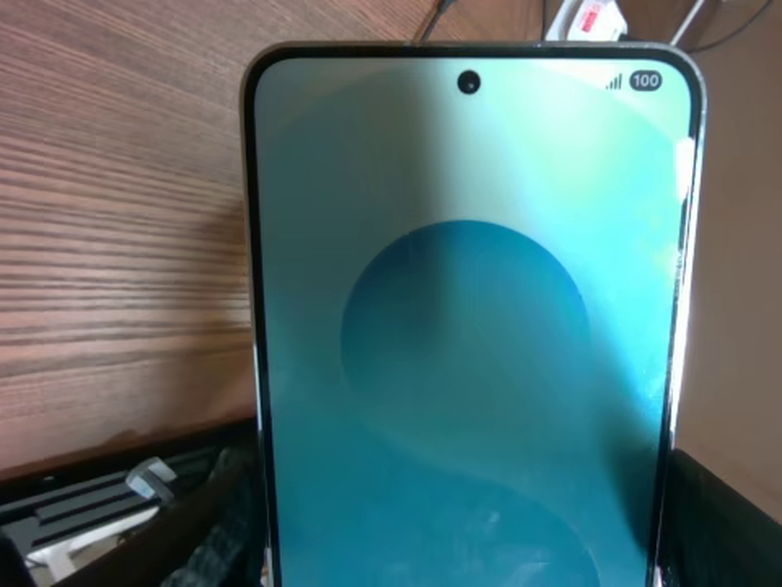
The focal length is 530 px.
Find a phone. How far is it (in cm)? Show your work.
Location: (473, 173)
Opposite edges: (253, 315), (686, 315)
Apparent span = 686 - 253 = 433 px
Physical span ≈ 6.9 cm
Distance = focal length · physical span / apparent span = 530 · 6.9 / 433 = 8.4 cm
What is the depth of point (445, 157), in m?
0.079
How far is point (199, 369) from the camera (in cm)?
40.6
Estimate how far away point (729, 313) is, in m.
0.819
